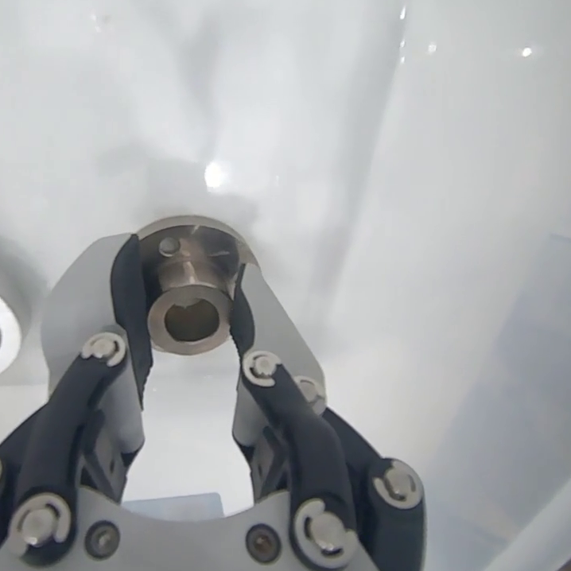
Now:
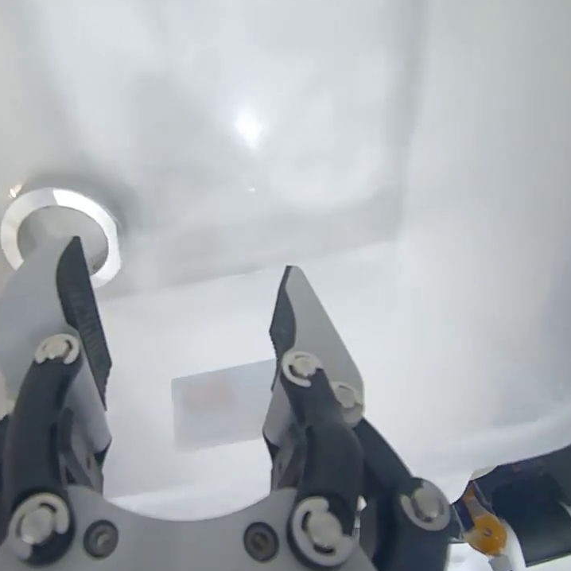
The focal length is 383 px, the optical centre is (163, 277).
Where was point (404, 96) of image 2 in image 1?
[333, 240]
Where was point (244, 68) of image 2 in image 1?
[179, 186]
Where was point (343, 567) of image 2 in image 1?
on the gripper
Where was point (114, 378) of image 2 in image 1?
out of view
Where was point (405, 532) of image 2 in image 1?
on the gripper
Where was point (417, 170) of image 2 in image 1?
[337, 309]
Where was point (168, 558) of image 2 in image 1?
on the gripper
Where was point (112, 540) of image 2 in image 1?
on the gripper
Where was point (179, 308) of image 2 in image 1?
hidden
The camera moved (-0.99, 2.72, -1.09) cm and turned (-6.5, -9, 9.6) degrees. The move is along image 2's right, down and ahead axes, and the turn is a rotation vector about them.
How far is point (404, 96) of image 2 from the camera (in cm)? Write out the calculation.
Match in image 1: (333, 240)
Lens distortion: too large to triangulate
Depth ≈ 14.2 cm
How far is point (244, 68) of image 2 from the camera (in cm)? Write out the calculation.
Match in image 1: (179, 186)
Lens distortion: small
Corrected for the turn = (179, 186) rotated by (6.5, 9, -9.6) degrees = (221, 130)
Shift in y = 130 - 68 = 62 px
Pixels from centre = 130 - 277 = -147 px
Depth = (focal length * move down - pixels from centre * move ahead) / shift = (383 * 2.72 - (-147) * (-1.09)) / 62 = (1041.76 - 160.23) / 62 = 881.53 / 62 = 14.2 cm
